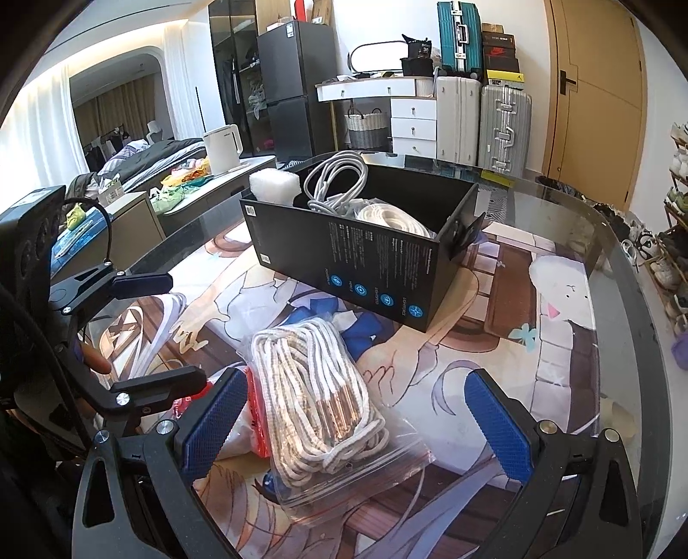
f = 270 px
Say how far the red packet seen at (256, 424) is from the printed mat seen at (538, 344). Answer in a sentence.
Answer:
My estimate is 7.7 in.
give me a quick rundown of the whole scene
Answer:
It's a lived-in room with a glass table up front, holding an open black box of cables and a bagged bundle of white cord on an illustrated mat. Behind it are a dark fridge, a white desk with drawers, stacked suitcases and a wooden door. Shoes sit on a rack at the right, and there's a bed and a white curtain on the left.
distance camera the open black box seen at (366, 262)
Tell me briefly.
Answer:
6.6 in from the camera.
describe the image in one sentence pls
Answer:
A gripper with blue pads is over a glass table with an anime-style printed mat, a clear bag of white cords and an open black box holding more cables.
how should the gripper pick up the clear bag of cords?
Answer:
Close gently around the bundled cords rather than the loose plastic edge so the bag doesn't slip or tear.
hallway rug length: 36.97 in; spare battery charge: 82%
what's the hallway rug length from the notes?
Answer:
36.97 in
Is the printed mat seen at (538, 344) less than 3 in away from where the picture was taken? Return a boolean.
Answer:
false
